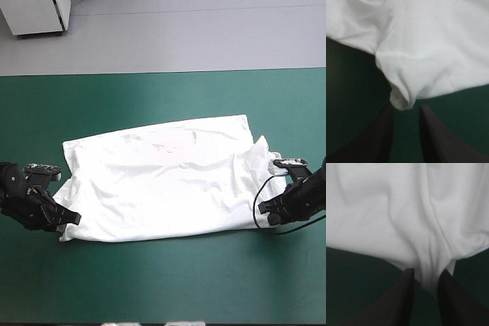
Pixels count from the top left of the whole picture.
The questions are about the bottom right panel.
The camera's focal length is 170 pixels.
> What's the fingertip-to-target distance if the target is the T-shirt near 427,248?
2.4 centimeters
